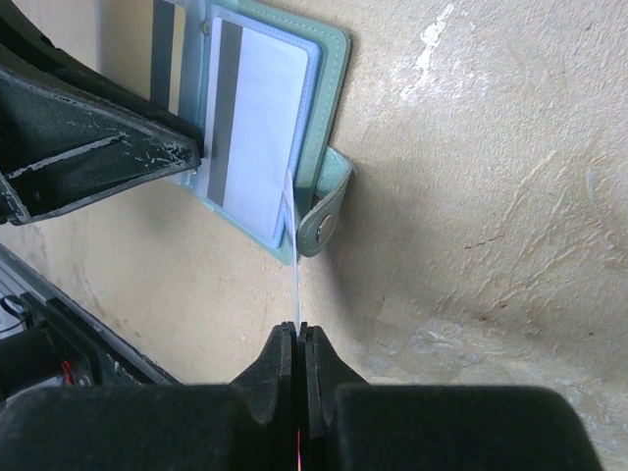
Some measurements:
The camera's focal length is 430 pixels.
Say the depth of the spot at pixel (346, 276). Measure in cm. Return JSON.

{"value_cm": 18.7}

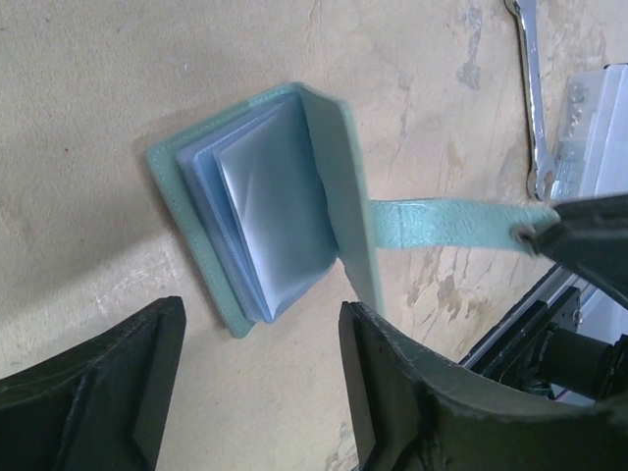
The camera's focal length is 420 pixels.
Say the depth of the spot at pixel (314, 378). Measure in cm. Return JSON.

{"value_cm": 27.0}

